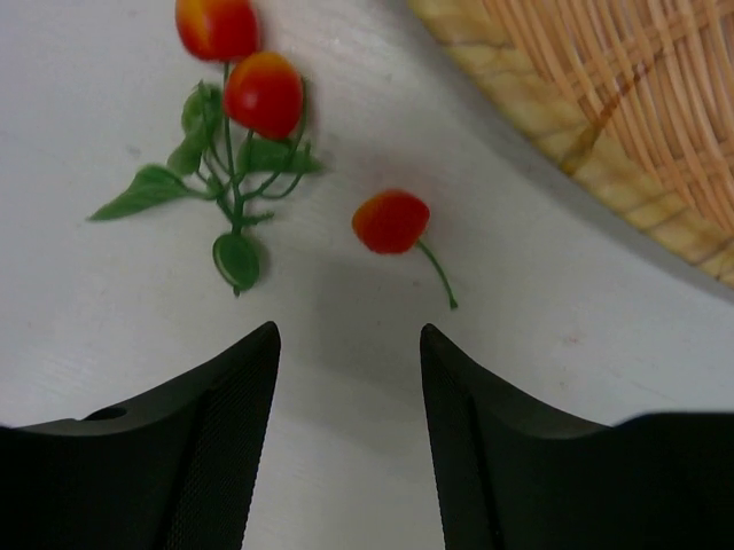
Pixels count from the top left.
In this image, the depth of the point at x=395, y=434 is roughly 20.8 cm.
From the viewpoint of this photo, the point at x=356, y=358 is 19.2 cm away.
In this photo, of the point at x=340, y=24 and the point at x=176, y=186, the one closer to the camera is the point at x=340, y=24.
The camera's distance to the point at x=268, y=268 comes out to 17.7 cm.
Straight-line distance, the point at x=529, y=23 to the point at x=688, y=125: 5.3 cm.
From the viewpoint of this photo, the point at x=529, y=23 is 11.1 cm away.
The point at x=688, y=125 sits 12.1 cm from the camera.
